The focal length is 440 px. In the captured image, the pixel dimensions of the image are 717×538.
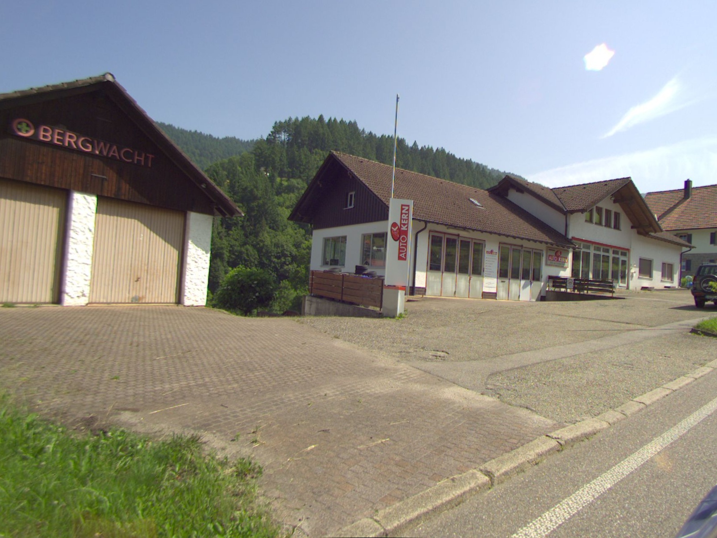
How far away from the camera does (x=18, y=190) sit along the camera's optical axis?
35.8ft

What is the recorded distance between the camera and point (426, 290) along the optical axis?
21272 mm

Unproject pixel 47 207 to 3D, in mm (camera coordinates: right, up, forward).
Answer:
(-7773, 1482, 11393)

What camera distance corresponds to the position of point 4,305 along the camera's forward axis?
10.6 m

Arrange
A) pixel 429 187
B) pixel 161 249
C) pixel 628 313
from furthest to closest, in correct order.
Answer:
pixel 429 187, pixel 628 313, pixel 161 249

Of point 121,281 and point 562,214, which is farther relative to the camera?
point 562,214

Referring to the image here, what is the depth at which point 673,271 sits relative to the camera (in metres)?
36.1

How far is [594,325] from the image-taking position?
1182 centimetres

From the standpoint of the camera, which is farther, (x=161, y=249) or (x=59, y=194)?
(x=161, y=249)

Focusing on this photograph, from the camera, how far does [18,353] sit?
5966 millimetres

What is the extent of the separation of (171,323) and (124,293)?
13.7 ft

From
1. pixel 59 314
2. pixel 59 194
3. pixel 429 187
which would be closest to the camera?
pixel 59 314

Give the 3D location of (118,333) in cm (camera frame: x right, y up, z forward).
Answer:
(-417, -108, 788)

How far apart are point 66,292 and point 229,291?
16.1m

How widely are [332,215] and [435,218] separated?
8511 millimetres

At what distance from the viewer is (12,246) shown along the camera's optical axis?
10870 millimetres

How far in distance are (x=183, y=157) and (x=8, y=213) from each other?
4380 mm

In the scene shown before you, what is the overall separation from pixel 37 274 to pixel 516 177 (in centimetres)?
2801

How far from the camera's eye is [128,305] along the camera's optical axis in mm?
12815

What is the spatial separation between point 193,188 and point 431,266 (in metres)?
11.7

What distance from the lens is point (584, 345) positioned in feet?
28.3

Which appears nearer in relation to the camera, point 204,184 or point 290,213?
point 204,184

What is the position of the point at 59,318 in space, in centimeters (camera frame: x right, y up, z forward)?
(-606, -97, 926)
